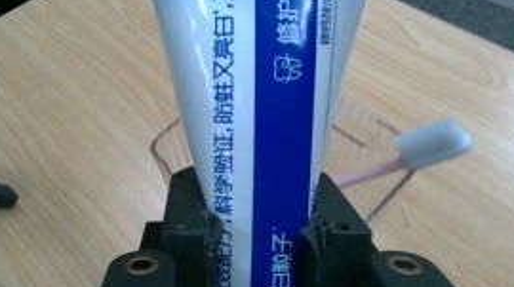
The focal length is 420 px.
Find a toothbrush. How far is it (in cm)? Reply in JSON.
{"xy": [436, 141], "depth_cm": 17.2}
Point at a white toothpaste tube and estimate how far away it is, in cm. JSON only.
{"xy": [259, 6], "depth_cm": 6.9}
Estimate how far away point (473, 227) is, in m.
0.291
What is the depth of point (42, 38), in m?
0.455
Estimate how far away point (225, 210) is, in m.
0.079
